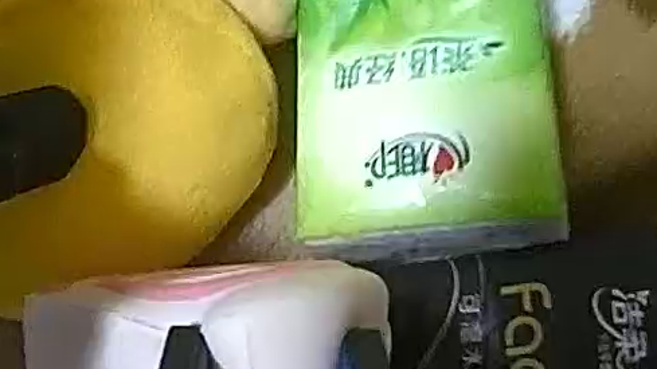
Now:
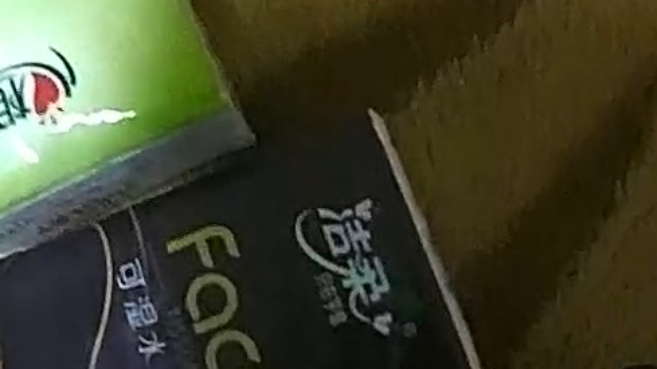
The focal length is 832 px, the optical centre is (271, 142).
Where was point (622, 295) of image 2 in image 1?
out of view
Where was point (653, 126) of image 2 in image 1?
out of view
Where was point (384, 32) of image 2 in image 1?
out of view
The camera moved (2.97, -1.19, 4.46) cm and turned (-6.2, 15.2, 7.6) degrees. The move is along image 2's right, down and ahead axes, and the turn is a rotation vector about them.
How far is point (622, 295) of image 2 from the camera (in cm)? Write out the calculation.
Same point in image 1: out of view, so can't triangulate
Depth by eye ≈ 11.8 cm
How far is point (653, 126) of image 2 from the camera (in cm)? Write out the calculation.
Same point in image 1: out of view, so can't triangulate
Depth by eye ≈ 12.3 cm
